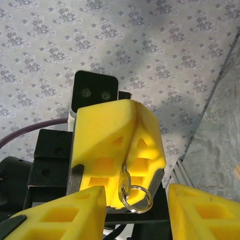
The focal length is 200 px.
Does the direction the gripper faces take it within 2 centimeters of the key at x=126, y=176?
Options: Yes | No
Yes
